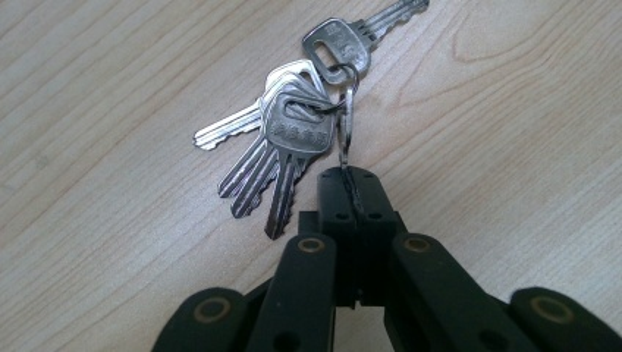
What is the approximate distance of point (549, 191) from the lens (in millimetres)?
113

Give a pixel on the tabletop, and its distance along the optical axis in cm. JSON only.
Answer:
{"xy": [109, 242], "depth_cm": 11.6}

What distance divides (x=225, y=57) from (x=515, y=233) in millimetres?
123

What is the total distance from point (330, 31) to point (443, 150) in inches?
2.38

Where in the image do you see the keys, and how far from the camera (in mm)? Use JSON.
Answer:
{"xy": [285, 144], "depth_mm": 116}

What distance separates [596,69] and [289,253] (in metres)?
0.131

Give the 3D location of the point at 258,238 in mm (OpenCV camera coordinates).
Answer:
(-19, 22, 114)

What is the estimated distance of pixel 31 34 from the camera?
12.2 cm

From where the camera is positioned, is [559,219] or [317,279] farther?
[559,219]

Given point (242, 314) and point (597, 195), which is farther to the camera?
point (597, 195)

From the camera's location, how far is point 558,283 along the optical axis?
110 mm

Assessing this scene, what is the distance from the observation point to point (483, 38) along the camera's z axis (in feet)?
0.385

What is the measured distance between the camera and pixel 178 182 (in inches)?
4.59

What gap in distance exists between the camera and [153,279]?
0.376 feet

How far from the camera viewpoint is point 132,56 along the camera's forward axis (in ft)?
0.395

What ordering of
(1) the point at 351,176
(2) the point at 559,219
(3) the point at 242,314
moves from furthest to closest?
(2) the point at 559,219, (1) the point at 351,176, (3) the point at 242,314

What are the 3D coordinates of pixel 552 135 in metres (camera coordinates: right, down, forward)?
(0.087, -0.015, 0.114)

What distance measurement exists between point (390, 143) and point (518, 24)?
0.216 feet

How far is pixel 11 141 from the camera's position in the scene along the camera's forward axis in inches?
4.71

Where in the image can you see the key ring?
(346, 118)
